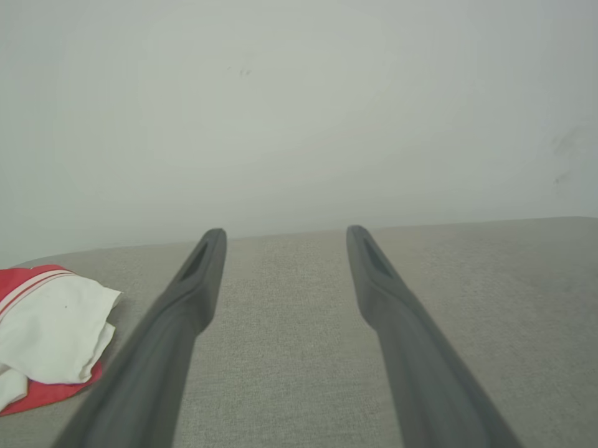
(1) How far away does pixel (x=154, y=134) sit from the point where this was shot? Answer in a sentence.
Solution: Pixel (x=154, y=134) lies at roughly 570 millimeters from the camera.
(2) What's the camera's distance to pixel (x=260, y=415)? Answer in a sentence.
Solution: The z-distance from the camera to pixel (x=260, y=415) is 224 millimeters.
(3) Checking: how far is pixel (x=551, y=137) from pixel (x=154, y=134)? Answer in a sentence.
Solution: From pixel (x=551, y=137) to pixel (x=154, y=134) it is 858 millimeters.
